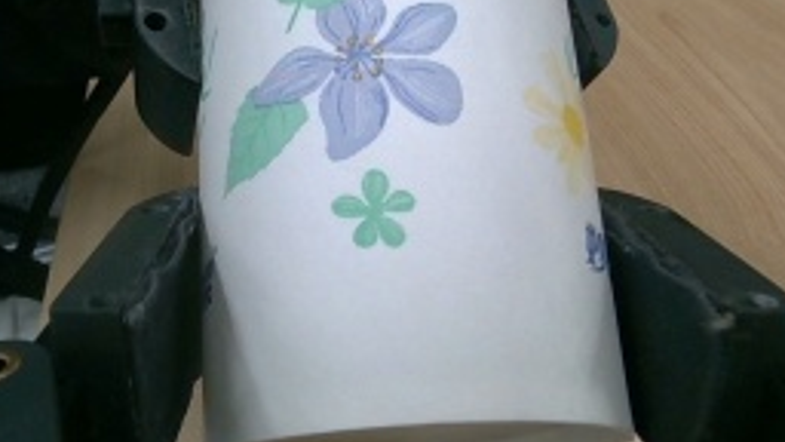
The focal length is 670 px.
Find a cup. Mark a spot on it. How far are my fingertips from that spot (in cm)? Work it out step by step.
Where the fingertips would meet: pixel (391, 241), depth ≈ 11.2 cm
Cup: pixel (403, 158), depth ≈ 7.5 cm
Ahead = object depth − fingertip depth = 7.5 − 11.2 = -3.7 cm
Right of the fingertips ≈ -0.2 cm
Down from the fingertips ≈ -1.1 cm
Straight-line distance = √(ahead² + right² + down²) = √((-3.7)² + (-0.2)² + (-1.1)²) = 3.9 cm
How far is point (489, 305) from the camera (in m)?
0.070
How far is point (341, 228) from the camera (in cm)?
7.4
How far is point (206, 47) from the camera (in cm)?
9.9
